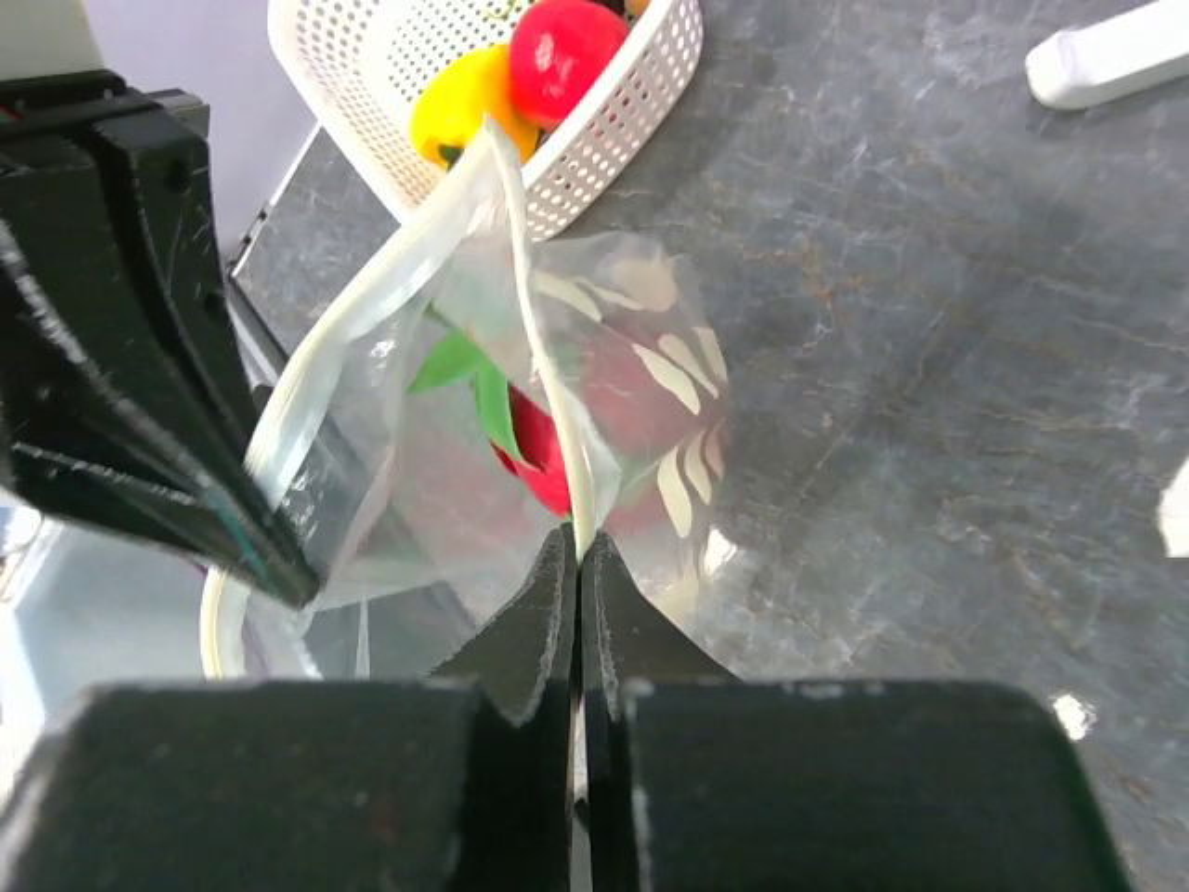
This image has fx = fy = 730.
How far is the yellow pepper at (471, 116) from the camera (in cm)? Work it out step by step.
Actual size ~ 7.1 cm
Edges: (411, 140), (510, 102)
Apparent size = sqrt((510 - 411)**2 + (140 - 102)**2) = 106 px
Depth = focal length * actual size / apparent size = 730 * 7.1 / 106 = 48.9 cm
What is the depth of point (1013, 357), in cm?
34.3
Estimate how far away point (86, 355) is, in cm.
15.2
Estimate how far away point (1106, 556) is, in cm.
31.4
